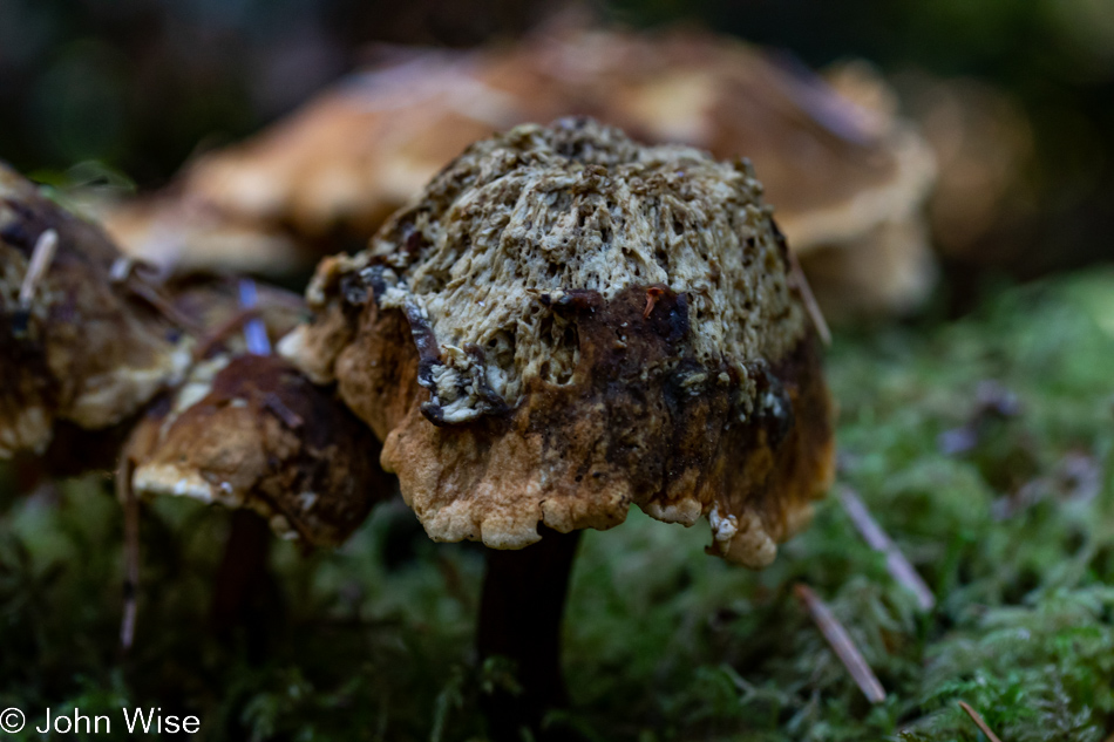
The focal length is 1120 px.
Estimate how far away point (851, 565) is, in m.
0.12
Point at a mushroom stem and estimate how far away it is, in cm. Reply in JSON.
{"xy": [525, 630], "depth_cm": 10.0}
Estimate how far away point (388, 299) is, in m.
0.09
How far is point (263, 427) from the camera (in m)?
0.09
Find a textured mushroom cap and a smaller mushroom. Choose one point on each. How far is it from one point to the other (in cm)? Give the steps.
Textured mushroom cap: at (582, 345), depth ~ 8.0 cm
Smaller mushroom: at (260, 448), depth ~ 9.1 cm
Gap across the image ~ 2.7 cm
Depth gap = 9.1 - 8.0 = 1.1 cm
Distance = sqrt(gap across the image**2 + depth gap**2) = sqrt(2.7**2 + 1.1**2) = 2.9 cm
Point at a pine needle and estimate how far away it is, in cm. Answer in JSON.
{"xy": [128, 549], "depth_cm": 10.5}
